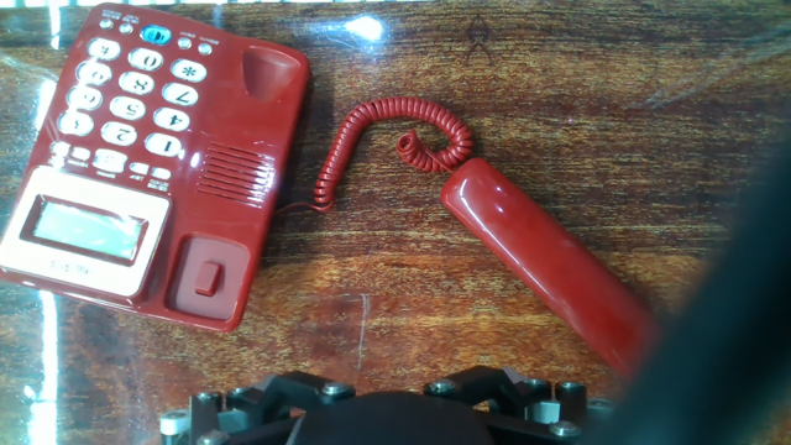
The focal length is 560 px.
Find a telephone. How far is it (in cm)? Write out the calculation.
Pixel: (147, 161)
Edges: (39, 133), (275, 199)
Apparent size = sqrt((275 - 39)**2 + (199 - 133)**2) = 245 px
True size ~ 16.4 cm
Depth = focal length * true size / apparent size = 560 * 16.4 / 245 = 37.5 cm
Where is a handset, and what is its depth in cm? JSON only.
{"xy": [543, 267], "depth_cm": 38.8}
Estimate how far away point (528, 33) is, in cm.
42.4
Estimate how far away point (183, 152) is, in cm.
37.9
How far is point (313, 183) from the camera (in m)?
0.421
